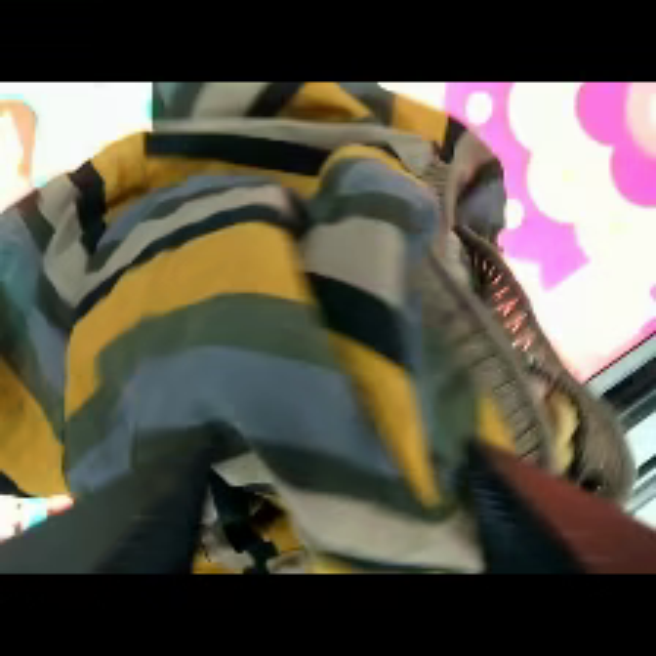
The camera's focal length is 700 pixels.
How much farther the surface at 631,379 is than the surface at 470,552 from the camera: 316 millimeters.
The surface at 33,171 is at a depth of 365 millimeters.
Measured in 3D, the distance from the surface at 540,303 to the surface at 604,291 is 41 millimeters.
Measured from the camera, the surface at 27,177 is 365 millimeters away.
